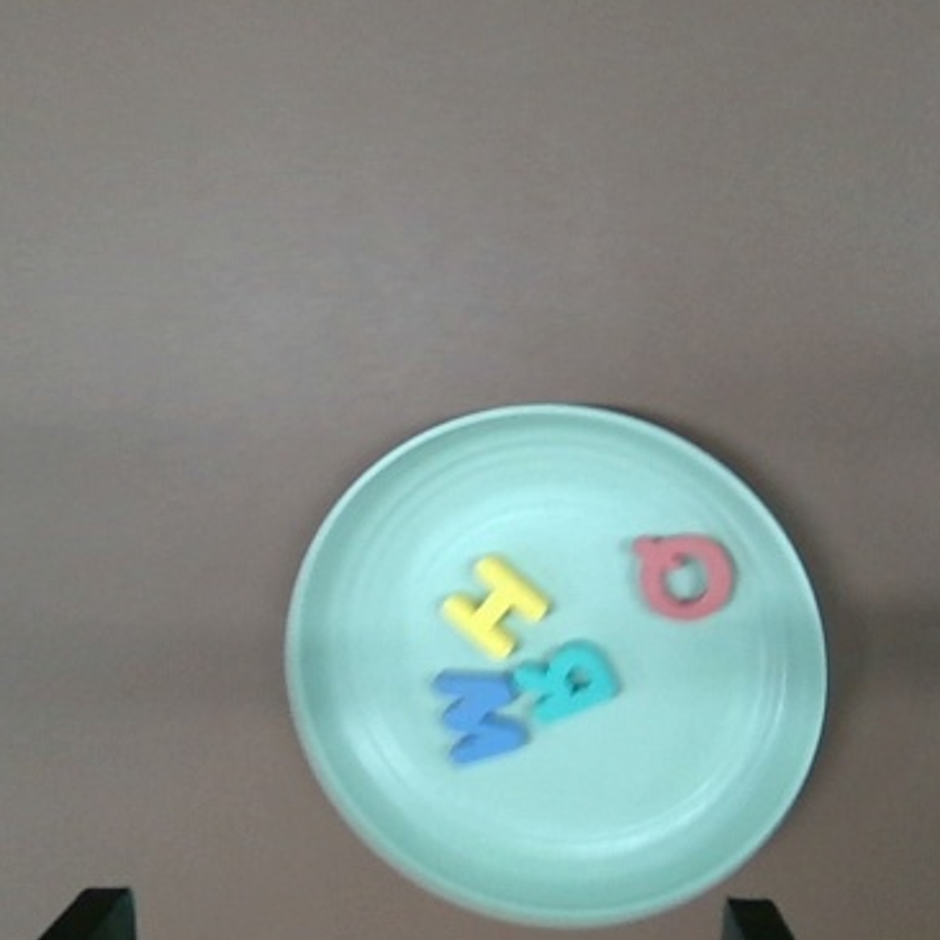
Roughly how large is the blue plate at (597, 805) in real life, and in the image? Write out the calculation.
True size ≈ 19.9 cm
Edges: (288, 666), (825, 666)
Size in pixels = 825 − 288 = 537 px
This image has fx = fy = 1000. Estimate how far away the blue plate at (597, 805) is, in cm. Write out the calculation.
Distance from the camera = focal length × true size / size in pixels = 1000 × 19.9 / 537 = 37.1 cm
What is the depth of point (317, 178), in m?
0.369
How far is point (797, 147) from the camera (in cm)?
33.6
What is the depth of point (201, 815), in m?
0.439
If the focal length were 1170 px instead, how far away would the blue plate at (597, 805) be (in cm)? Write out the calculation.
Distance from the camera = focal length × true size / size in pixels = 1170 × 19.9 / 537 = 43.4 cm
